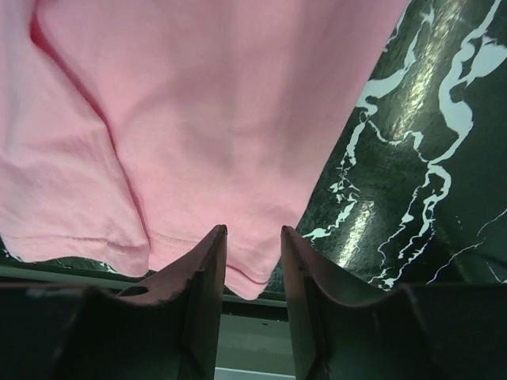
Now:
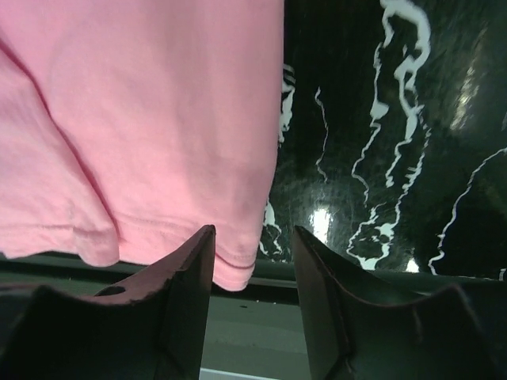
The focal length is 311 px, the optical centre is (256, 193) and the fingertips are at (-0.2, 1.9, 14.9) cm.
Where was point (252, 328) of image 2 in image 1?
[266, 338]
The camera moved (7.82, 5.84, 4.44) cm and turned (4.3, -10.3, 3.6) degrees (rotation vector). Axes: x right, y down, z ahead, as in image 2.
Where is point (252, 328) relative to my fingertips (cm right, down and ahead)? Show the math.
Match in image 1: (266, 338)
Lens distortion: small
Without the rotation = (266, 338) rotated by (-4.3, 10.3, -3.6) degrees = (335, 369)
Shift in x = 335 − 252 = 83 px
Pixels from centre = 335 − 256 = 79 px
Depth = (focal length × move right − pixels from centre × move ahead) ÷ shift = (311 × 7.82 − 79 × 4.44) ÷ 83 = (2432.02 − 350.76) ÷ 83 = 2081.26 ÷ 83 = 25.1 cm
Right of the camera = (x − centre x) × depth ÷ focal length = (252 − 256) × 25.1 ÷ 311 = -0.3 cm
Down from the camera = (y − centre y) × depth ÷ focal length = (328 − 193) × 25.1 ÷ 311 = 10.9 cm
From the fingertips = (right, down, depth) − fingertips = (-0.3, 10.9, 25.1) − (-0.2, 1.9, 14.9) = (-0.1, 9.0, 10.2) cm
If I closed now, would that point be between the fingertips? no
